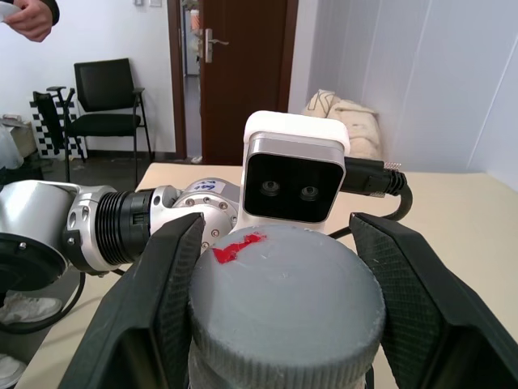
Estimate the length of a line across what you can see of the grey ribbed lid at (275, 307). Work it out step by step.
Actual size ≈ 4.4 cm
Edges: (190, 307), (384, 307)
Size in the image = 384 - 190 = 194 px
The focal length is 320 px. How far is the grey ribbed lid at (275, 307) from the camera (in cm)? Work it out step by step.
Depth = focal length * actual size / size in the image = 320 * 4.4 / 194 = 7.3 cm
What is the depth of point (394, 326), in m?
0.073
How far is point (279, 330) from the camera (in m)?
0.067
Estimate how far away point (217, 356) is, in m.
0.066
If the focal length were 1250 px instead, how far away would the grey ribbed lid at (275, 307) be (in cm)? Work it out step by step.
Depth = focal length * actual size / size in the image = 1250 * 4.4 / 194 = 28.4 cm
